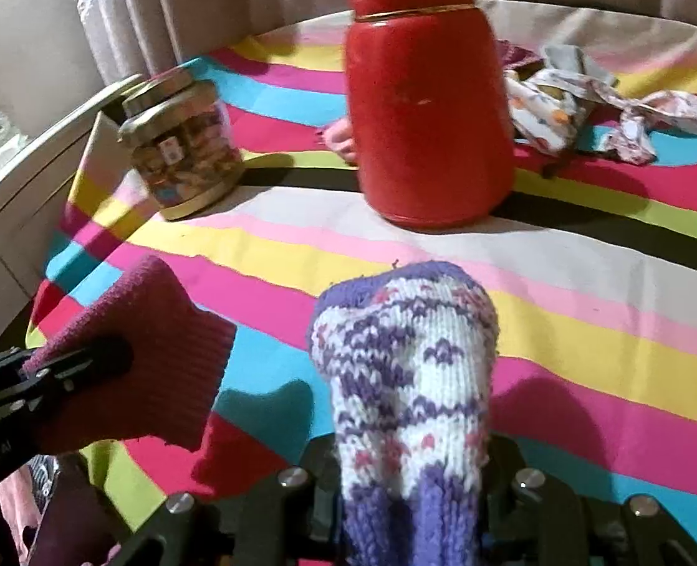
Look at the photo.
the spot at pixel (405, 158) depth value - 26.0 cm
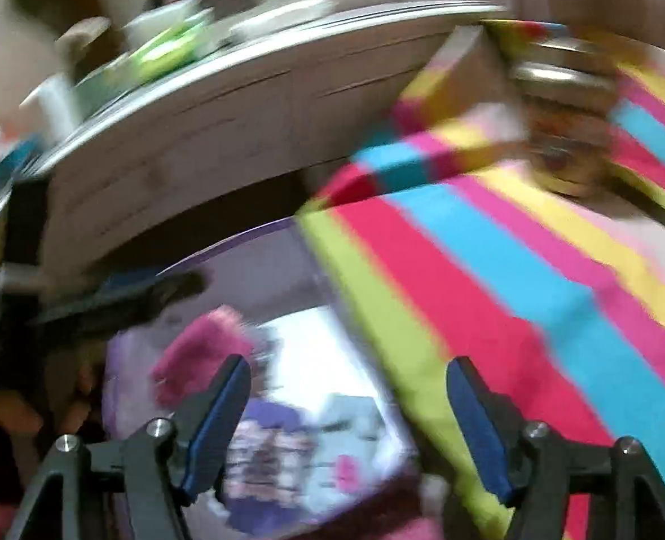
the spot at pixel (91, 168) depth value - 40.7 cm
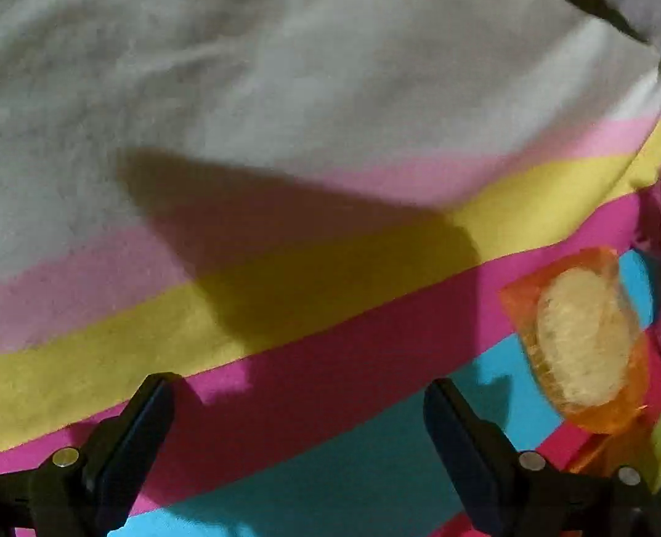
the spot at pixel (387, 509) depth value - 13.3 cm
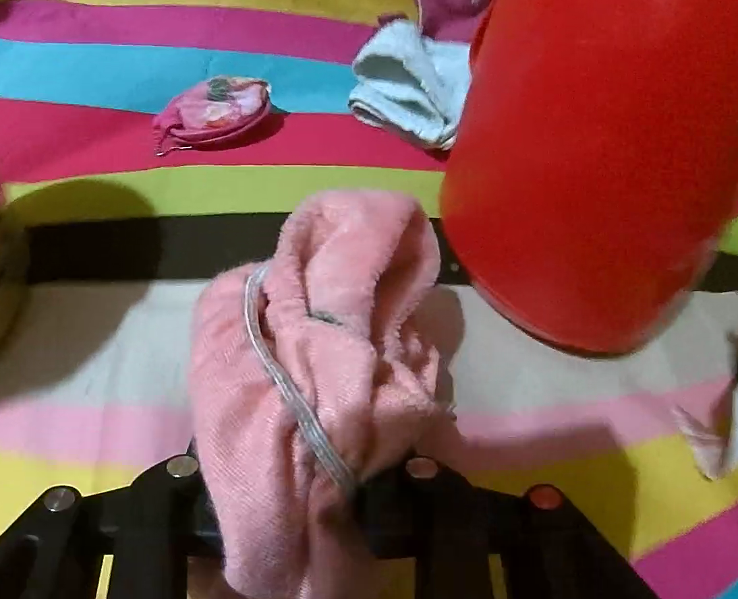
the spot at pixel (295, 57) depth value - 28.0 cm
